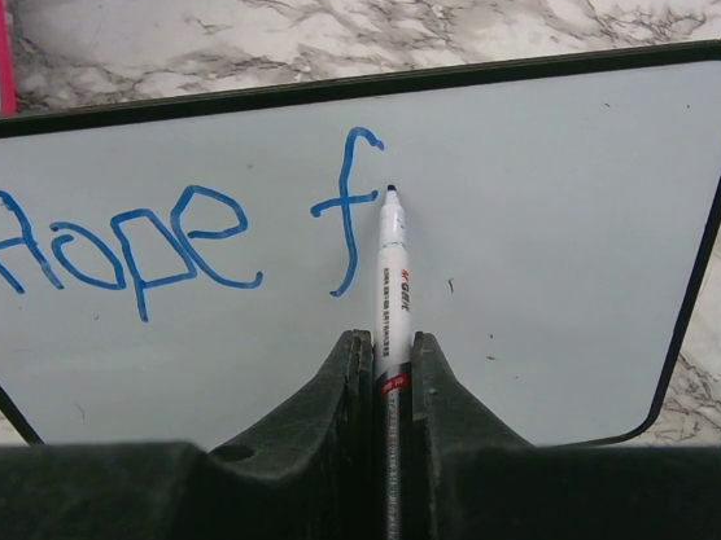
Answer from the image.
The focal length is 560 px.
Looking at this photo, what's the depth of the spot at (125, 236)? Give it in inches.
Roughly 7.8 in from the viewpoint.

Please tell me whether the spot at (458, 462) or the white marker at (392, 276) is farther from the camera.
It would be the white marker at (392, 276).

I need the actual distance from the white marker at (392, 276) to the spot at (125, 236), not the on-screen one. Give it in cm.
Best guess: 10.5 cm.

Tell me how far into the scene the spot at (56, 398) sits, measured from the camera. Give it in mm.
246 mm, roughly.

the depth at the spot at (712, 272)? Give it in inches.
It's about 13.8 in away.

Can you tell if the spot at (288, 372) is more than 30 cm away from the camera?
no

